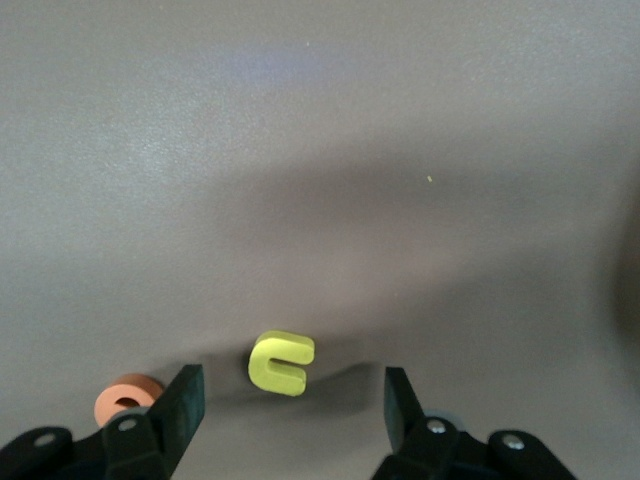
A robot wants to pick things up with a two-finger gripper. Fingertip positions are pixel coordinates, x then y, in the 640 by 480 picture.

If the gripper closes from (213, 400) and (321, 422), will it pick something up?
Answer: No

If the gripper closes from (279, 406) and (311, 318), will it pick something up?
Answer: Yes

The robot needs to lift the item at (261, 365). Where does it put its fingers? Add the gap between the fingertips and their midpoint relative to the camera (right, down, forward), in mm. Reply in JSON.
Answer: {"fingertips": [[225, 346], [335, 371]], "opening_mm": 46, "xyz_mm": [-17, 48, 158]}

